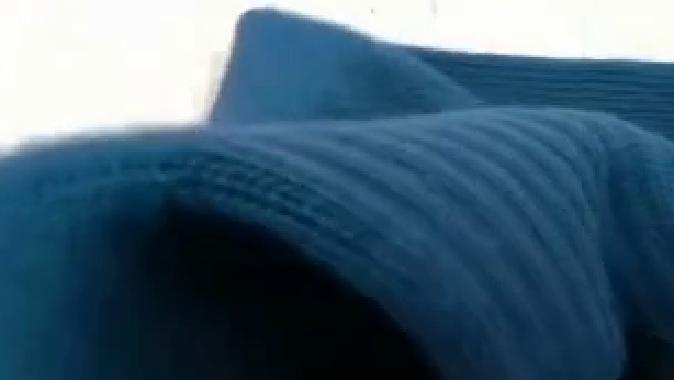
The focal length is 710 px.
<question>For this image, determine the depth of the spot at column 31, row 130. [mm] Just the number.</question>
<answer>119</answer>
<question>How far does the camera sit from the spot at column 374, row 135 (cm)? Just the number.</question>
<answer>8.9</answer>
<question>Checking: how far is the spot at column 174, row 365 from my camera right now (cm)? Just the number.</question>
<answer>9.5</answer>
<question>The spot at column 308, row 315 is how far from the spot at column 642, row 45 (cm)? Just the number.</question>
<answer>7.1</answer>
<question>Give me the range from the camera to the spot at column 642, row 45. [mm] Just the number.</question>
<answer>114</answer>
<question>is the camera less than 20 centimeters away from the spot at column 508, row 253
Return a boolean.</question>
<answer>True</answer>
